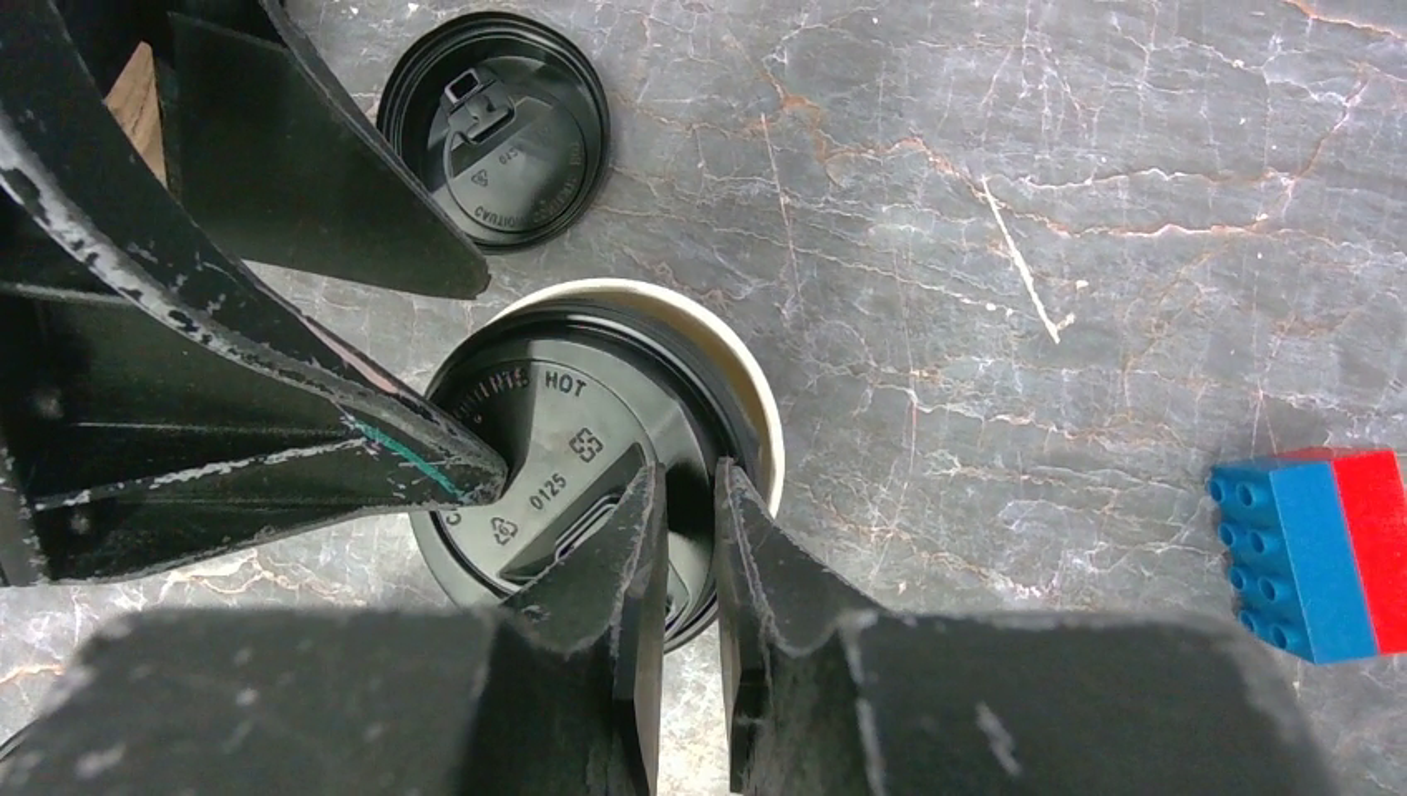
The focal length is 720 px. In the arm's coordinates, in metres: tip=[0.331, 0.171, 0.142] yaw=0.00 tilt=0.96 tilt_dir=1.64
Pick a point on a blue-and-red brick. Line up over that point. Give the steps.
Blue-and-red brick: pixel (1311, 531)
Spot straight below the gripper: (693, 480)
Gap right in the picture ≈ 0.191 m
Gap up in the picture ≈ -0.019 m
Picture right, in the arm's axes = (cos(yaw), sin(yaw)) = (cos(0.00), sin(0.00)) = (1.000, 0.000)
Picture up, in the arm's axes = (-sin(yaw), cos(yaw)) = (0.000, 1.000)
Move = gap right · picture right + gap up · picture up = 0.191 · (1.000, 0.000) + (-0.019) · (0.000, 1.000) = (0.191, -0.019) m
Goal = tip + move = (0.331, 0.171) + (0.191, -0.019) = (0.522, 0.152) m
Distance to move = √(0.191² + (-0.019)²) = 0.192 m
Lined up to begin with (within 0.02 m)? 0.192 ≥ 0.02, so no
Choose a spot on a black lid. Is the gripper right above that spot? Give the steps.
Black lid: pixel (490, 116)
Spot straight below the gripper: (693, 480)
Gap right in the picture ≈ -0.094 m
Gap up in the picture ≈ 0.139 m
Picture right, in the arm's axes = (cos(yaw), sin(yaw)) = (cos(0.00), sin(0.00)) = (1.000, 0.000)
Picture up, in the arm's axes = (-sin(yaw), cos(yaw)) = (0.000, 1.000)
Move = gap right · picture right + gap up · picture up = -0.094 · (1.000, 0.000) + 0.139 · (0.000, 1.000) = (-0.094, 0.139) m
Goal = tip + move = (0.331, 0.171) + (-0.094, 0.139) = (0.237, 0.310) m
Distance to move = √((-0.094)² + 0.139²) = 0.168 m
Lined up (within 0.02 m)? 0.168 ≥ 0.02, so no
